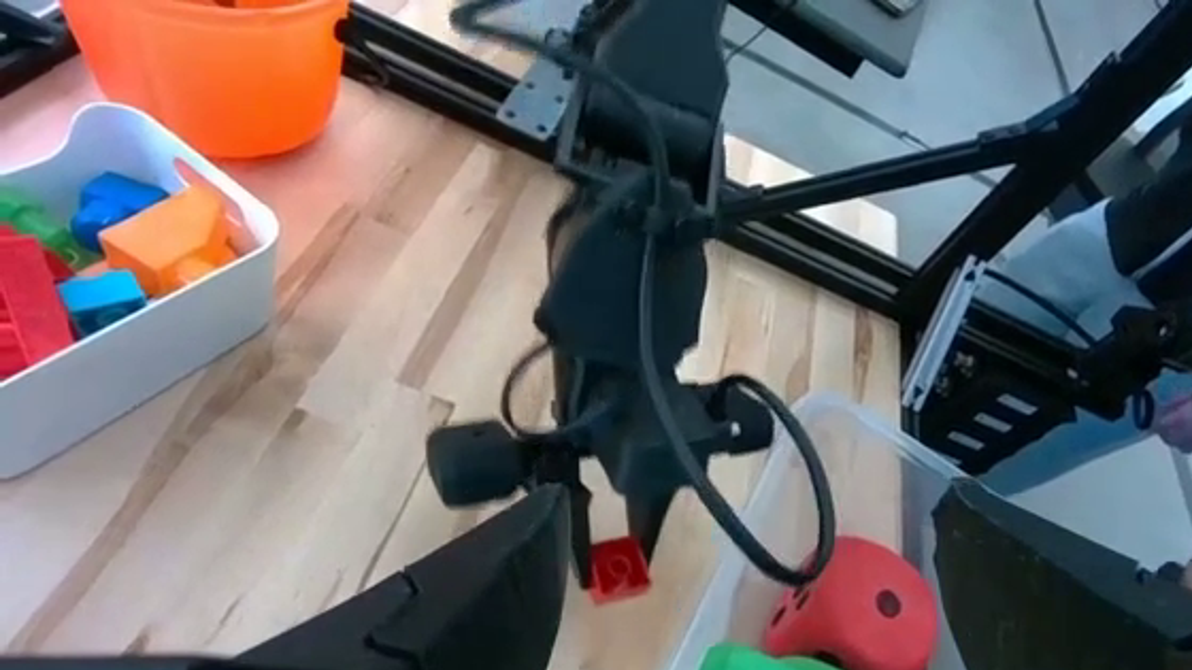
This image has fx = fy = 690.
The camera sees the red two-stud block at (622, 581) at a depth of 15.7 in.
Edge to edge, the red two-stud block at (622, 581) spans 1.2 in.
